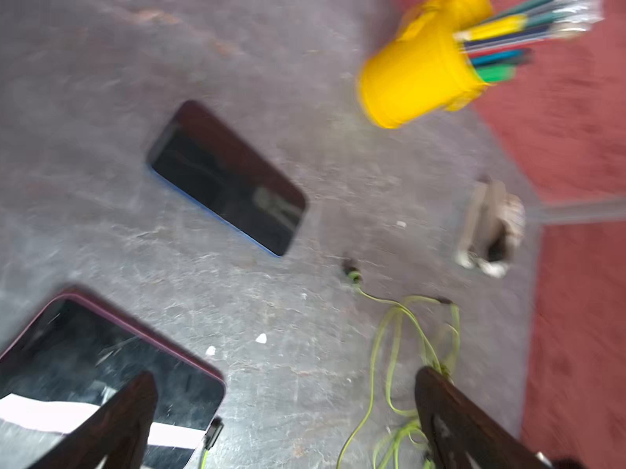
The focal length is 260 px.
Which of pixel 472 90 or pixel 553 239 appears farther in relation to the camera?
pixel 553 239

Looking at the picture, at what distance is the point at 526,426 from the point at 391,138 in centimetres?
65.3

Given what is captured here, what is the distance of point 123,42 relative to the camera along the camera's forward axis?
0.193 metres

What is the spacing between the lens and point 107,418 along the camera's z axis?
0.217ft

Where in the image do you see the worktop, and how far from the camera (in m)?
(36, 162), 0.159 m

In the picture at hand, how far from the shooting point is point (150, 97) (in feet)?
0.663

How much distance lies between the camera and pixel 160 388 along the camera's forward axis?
7.52 inches

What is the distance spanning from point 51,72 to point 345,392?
379 millimetres

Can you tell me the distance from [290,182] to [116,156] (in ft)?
0.492

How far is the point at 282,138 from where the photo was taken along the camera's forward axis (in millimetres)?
274

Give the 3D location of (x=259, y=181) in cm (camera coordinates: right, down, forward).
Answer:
(-5.2, -4.7, 24.6)

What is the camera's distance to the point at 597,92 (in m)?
0.458

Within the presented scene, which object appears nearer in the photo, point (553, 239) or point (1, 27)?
point (1, 27)

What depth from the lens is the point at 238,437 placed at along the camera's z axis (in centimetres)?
23.2

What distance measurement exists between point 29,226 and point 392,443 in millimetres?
426

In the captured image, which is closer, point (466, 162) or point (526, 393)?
point (466, 162)

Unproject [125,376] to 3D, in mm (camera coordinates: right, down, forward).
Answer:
(-137, 97, 179)

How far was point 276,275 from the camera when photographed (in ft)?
0.860
